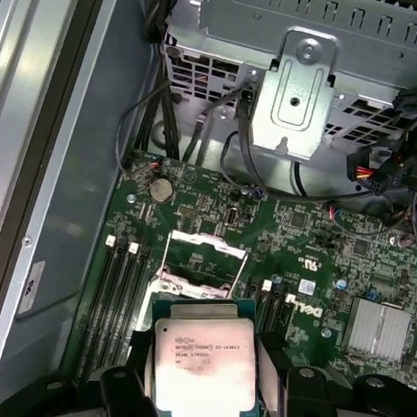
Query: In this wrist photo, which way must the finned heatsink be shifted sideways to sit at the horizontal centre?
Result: left
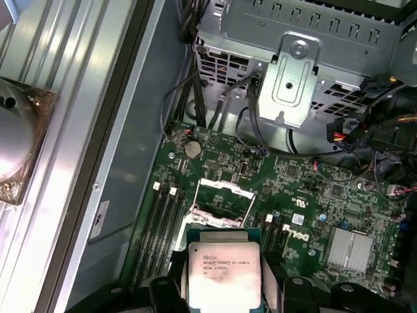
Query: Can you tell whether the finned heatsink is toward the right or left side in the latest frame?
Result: right
